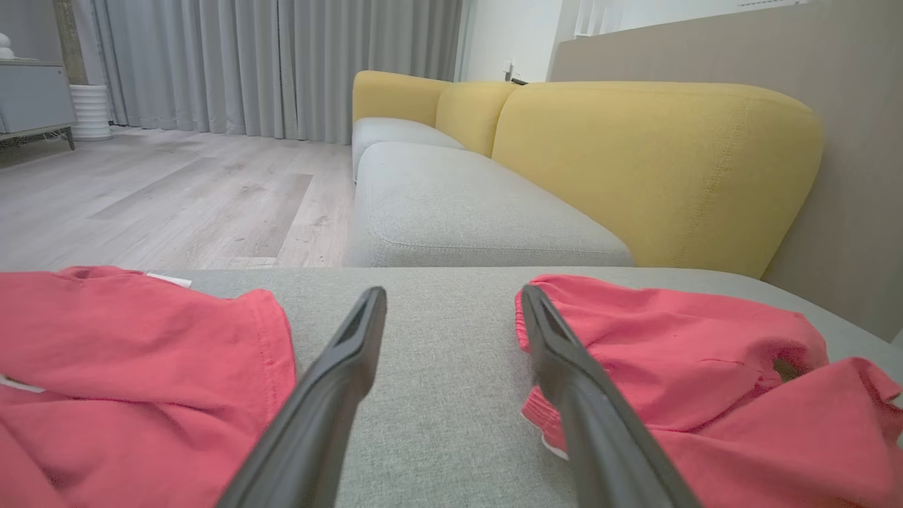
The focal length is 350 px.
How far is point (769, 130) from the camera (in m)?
0.610
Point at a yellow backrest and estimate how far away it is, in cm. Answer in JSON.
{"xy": [681, 161], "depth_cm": 68.9}
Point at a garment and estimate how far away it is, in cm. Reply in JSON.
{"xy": [772, 443], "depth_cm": 19.7}
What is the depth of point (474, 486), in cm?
18.0
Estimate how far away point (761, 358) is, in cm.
25.0
